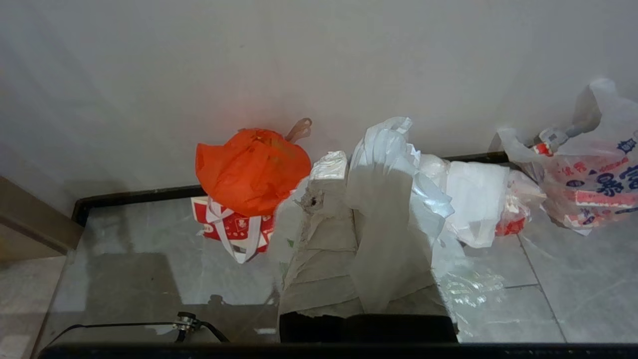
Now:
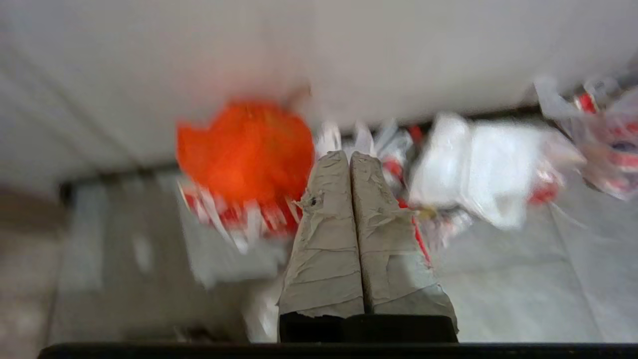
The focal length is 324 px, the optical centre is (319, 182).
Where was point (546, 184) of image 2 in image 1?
[513, 214]
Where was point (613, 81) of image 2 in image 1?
[563, 134]
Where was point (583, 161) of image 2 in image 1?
[544, 197]
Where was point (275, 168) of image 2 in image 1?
[277, 183]
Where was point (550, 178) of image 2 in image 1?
[516, 209]
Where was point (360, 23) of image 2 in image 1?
[351, 71]
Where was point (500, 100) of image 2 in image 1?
[471, 146]
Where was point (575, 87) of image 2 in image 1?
[533, 137]
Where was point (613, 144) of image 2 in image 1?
[567, 183]
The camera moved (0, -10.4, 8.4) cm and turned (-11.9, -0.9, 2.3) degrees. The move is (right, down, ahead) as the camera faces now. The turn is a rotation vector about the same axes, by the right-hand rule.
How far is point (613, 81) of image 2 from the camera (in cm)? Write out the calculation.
Match in image 1: (563, 134)
Lens distortion: small
Corrected for the turn = (563, 134) rotated by (11.9, 0.9, -2.3) degrees = (582, 50)
Shift in x = 582 - 613 = -31 px
Pixels from centre = 582 - 319 = 263 px
Depth = (focal length · move right - pixels from centre · move ahead) / shift = (324 · 0 - 263 · 8.4) / (-31) = (0 - 2209.2) / (-31) = -2209.2 / (-31) = 71.3 cm
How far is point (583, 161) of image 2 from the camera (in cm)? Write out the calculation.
Match in image 1: (544, 197)
Lens distortion: small
Corrected for the turn = (544, 197) rotated by (11.9, 0.9, -2.3) degrees = (554, 120)
Shift in y = 120 - 161 = -41 px
Pixels from centre = 120 - 182 = -62 px
Depth = (focal length · move down - pixels from centre · move ahead) / shift = (324 · (-10.4) - (-62) · 8.4) / (-41) = (-3369.6 - (-520.8)) / (-41) = -2848.8 / (-41) = 69.5 cm
